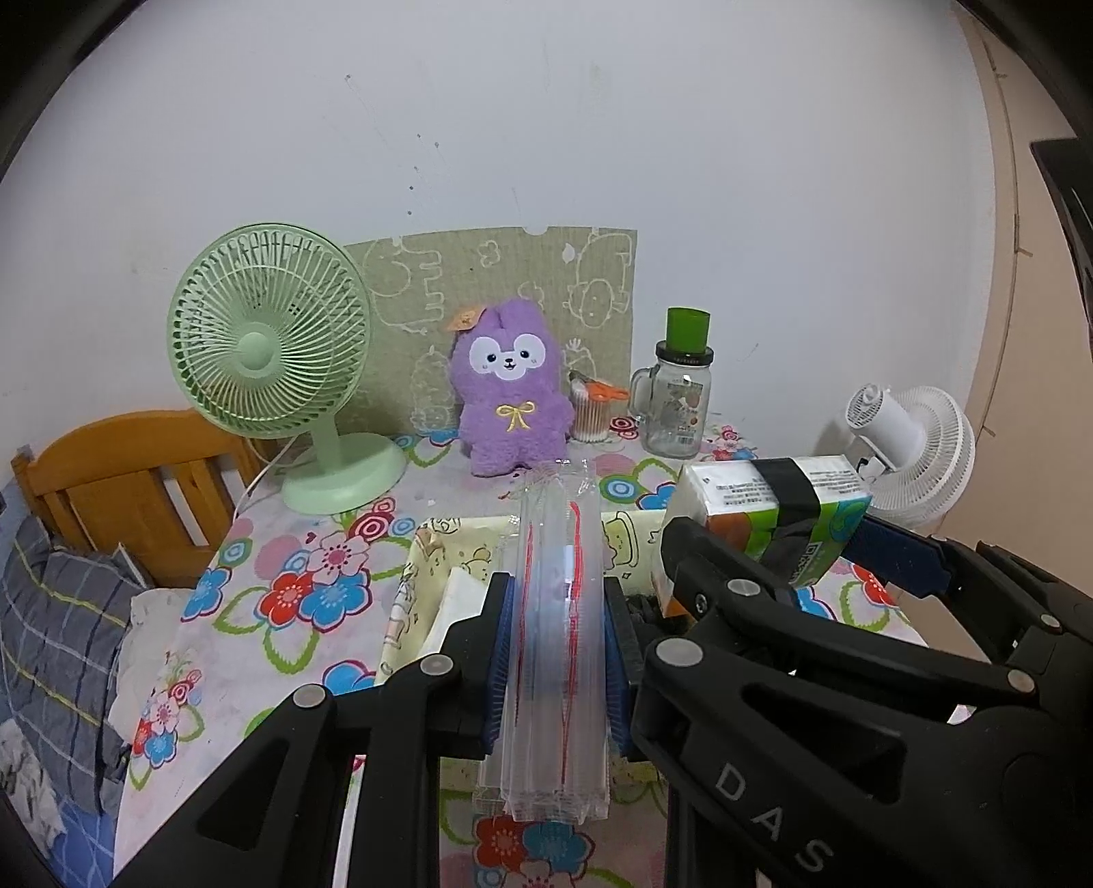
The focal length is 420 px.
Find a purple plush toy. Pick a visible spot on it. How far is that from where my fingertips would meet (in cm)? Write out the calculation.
Where the fingertips would meet: pixel (550, 586), depth ~ 13.1 cm
Purple plush toy: pixel (506, 365), depth ~ 47.5 cm
Ahead = object depth - fingertip depth = 47.5 - 13.1 = 34.4 cm
Right of the fingertips ~ -5.1 cm
Down from the fingertips ~ -16.5 cm
Straight-line distance = sqrt(ahead**2 + right**2 + down**2) = sqrt(34.4**2 + (-5.1)**2 + (-16.5)**2) = 38.5 cm
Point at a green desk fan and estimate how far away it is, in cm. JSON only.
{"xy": [267, 322], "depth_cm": 28.0}
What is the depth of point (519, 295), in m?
0.53
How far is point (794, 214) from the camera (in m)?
0.50
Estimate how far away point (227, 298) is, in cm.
25.9
